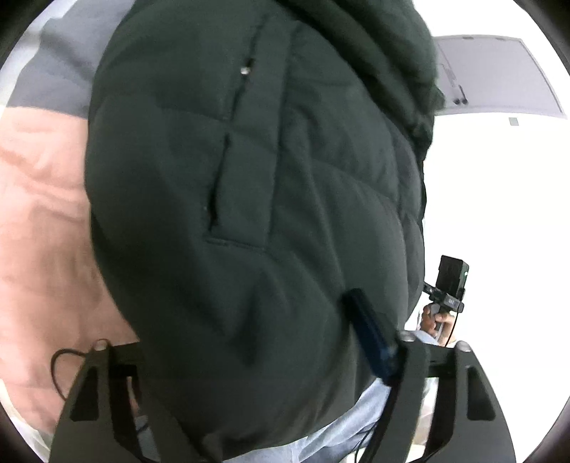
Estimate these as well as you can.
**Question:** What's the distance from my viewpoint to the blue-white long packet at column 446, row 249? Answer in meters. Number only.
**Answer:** Can't see any blue-white long packet.

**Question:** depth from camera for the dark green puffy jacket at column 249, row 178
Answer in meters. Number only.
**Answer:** 0.083

